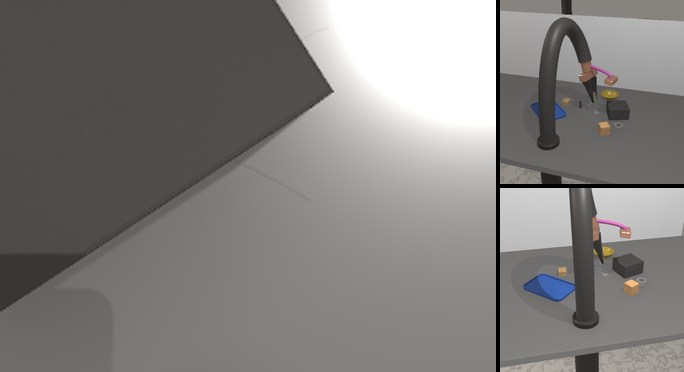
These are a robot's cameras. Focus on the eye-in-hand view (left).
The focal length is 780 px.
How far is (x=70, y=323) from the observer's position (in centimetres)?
19.4

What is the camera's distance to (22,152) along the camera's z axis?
0.13m

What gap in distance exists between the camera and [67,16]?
0.13 metres

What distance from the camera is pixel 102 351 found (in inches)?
7.63

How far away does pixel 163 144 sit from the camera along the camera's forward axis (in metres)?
0.13

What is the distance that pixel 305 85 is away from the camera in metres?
0.13

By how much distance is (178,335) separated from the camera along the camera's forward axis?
0.634ft

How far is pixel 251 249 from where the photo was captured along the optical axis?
0.19 meters

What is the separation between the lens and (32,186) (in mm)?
134
